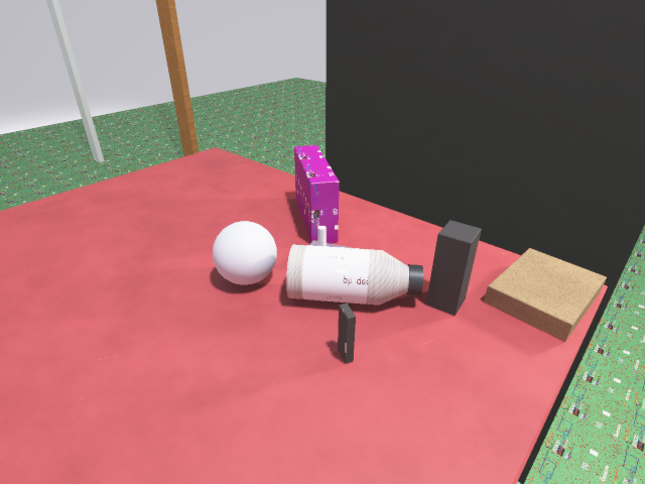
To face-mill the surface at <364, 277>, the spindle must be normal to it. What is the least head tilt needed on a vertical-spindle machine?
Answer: 57 degrees.
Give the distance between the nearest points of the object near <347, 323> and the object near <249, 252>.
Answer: 11 centimeters.
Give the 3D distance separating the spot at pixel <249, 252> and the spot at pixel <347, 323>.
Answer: 13 centimeters.
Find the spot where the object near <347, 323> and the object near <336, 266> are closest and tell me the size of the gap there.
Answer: 4 centimeters.
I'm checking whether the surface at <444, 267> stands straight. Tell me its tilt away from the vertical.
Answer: 0 degrees.
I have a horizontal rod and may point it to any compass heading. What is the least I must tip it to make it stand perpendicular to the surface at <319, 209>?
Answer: 0 degrees.
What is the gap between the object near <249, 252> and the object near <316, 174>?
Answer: 6 centimeters.
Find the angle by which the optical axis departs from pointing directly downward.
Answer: 59 degrees.
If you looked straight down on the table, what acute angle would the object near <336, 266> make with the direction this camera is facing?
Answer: 83 degrees.
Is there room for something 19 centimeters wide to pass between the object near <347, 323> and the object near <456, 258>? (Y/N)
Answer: N.
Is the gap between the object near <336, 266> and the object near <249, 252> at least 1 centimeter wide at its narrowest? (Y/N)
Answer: Y.
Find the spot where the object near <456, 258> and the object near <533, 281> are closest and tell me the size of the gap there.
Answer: 2 centimeters.
